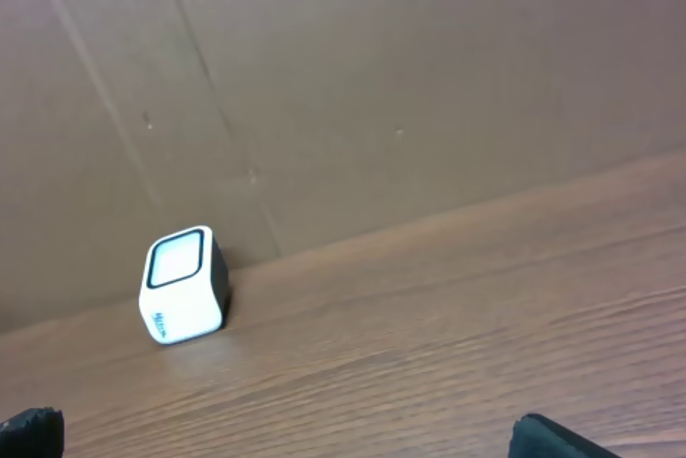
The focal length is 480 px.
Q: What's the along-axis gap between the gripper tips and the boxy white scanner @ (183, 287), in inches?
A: Something like 15.4 inches.
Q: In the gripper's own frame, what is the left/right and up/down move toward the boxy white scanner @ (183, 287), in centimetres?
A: You'd move 11.5 centimetres left and 17.2 centimetres down.
